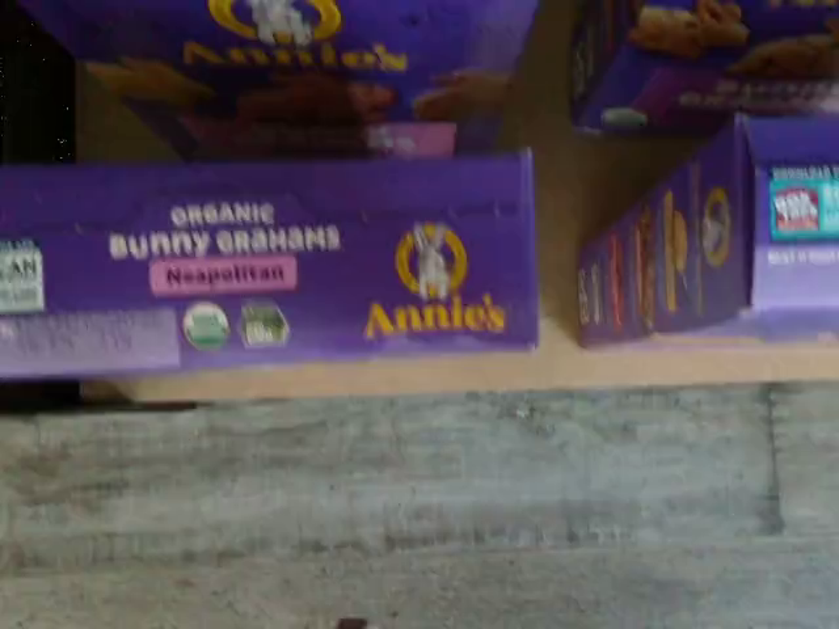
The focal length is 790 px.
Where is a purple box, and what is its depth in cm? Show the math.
Location: (144, 267)
Endpoints: (264, 164), (269, 363)
Apparent span = √((269 − 264)² + (363 − 164)²) = 199 px
Physical span ≈ 4.4 cm
Depth = focal length × physical span ÷ apparent span = 790 × 4.4 ÷ 199 = 17.5 cm
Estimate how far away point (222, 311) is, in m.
0.172
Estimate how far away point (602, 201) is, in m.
0.379
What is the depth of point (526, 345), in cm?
17.5
